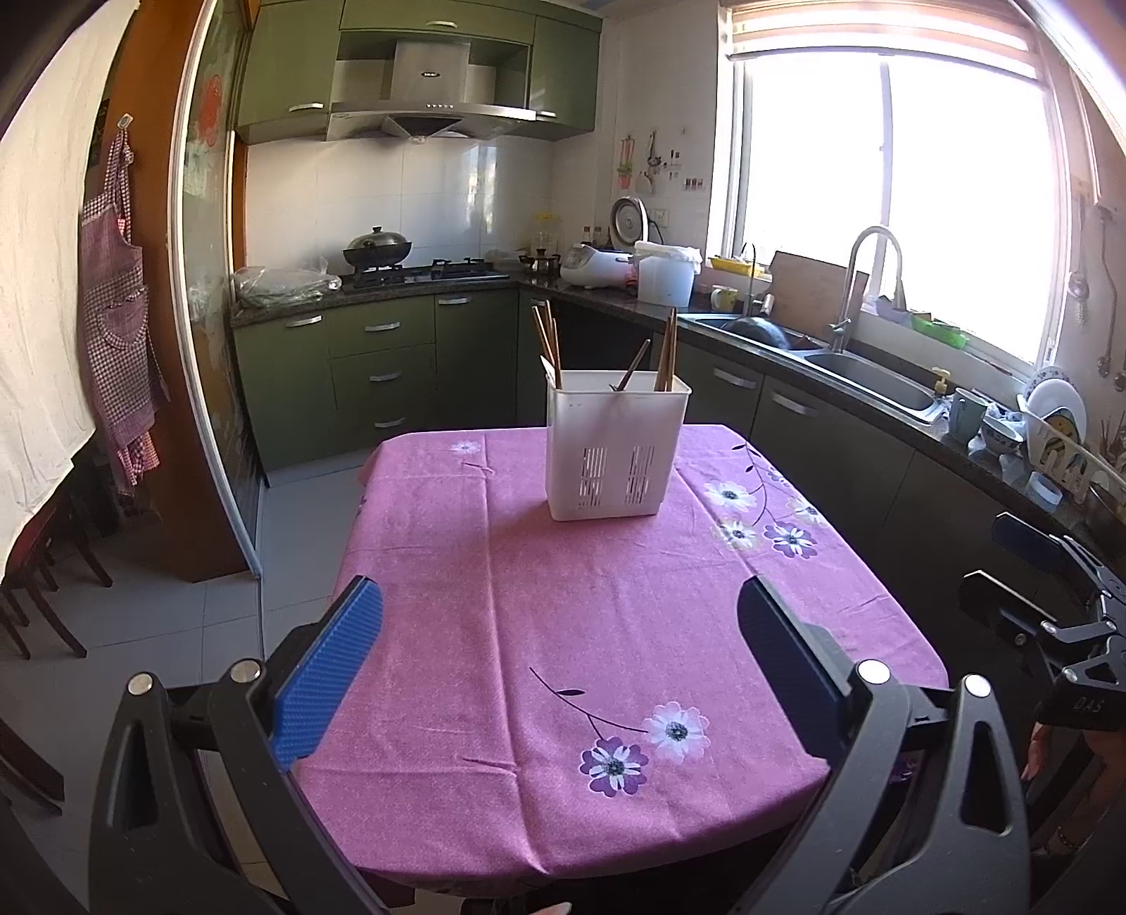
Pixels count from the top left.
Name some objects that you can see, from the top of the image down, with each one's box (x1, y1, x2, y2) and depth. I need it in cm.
1. silver faucet: [828, 225, 903, 353], 105.2 cm
2. black wok with lid: [343, 227, 412, 271], 157.9 cm
3. white rice cooker: [559, 244, 636, 289], 155.7 cm
4. wooden cutting board: [768, 251, 868, 341], 122.4 cm
5. white plastic bucket: [637, 255, 699, 309], 136.8 cm
6. gas stove: [343, 258, 507, 289], 192.8 cm
7. stainless steel sink: [680, 313, 825, 351], 113.5 cm
8. stainless steel sink: [802, 351, 942, 423], 91.2 cm
9. white plastic basket: [543, 360, 690, 521], 44.2 cm
10. pink tablecloth: [296, 427, 947, 893], 29.1 cm

